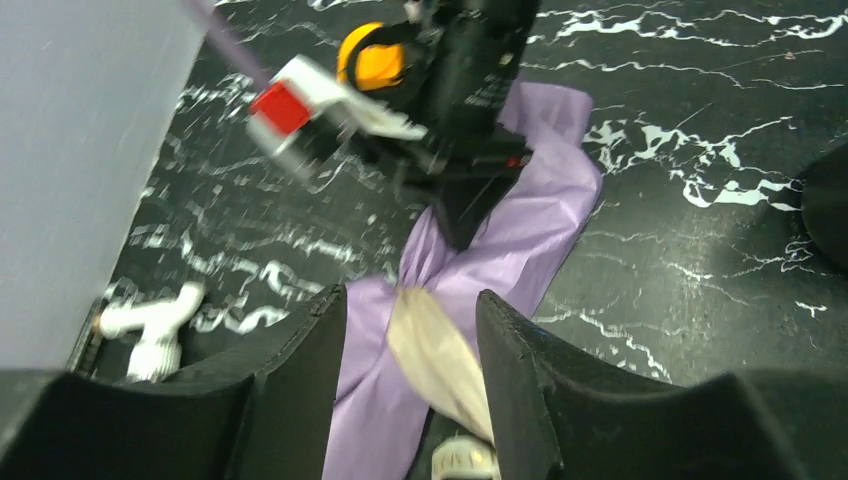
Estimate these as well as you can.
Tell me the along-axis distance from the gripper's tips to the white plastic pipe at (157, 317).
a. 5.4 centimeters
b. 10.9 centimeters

b.

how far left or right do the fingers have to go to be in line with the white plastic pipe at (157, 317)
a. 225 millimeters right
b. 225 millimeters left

b.

